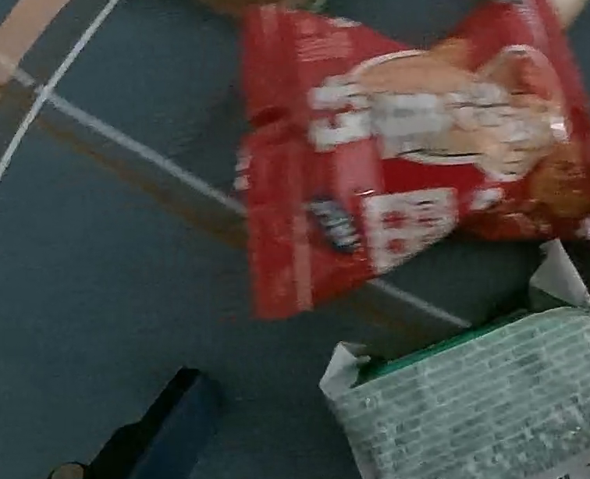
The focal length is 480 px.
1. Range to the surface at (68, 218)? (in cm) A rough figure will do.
approx. 12 centimetres
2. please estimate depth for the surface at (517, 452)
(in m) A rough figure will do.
approx. 0.08 metres
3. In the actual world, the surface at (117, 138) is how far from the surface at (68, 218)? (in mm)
approx. 25 millimetres
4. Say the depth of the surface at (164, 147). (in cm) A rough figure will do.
approx. 12 centimetres
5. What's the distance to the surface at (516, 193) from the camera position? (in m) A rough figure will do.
approx. 0.09 metres
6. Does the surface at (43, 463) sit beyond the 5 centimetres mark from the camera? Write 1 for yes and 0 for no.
1
